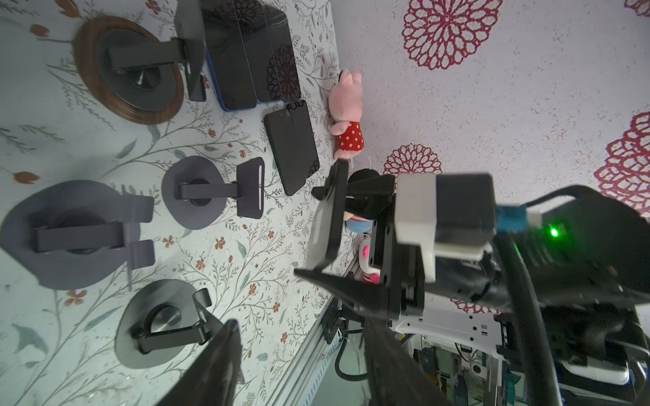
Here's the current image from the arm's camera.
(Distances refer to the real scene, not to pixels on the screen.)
* **Euclidean the spot at pixel [89, 178]–the spot at pixel [155, 205]:** 5.9 cm.
* **viewer distance to the spot at pixel [205, 196]:** 26.2 cm.
* **camera depth of the spot at pixel [479, 21]:** 54.1 cm.
* **the spot at pixel [103, 89] or the spot at pixel [155, 205] nearer camera:** The spot at pixel [103, 89].
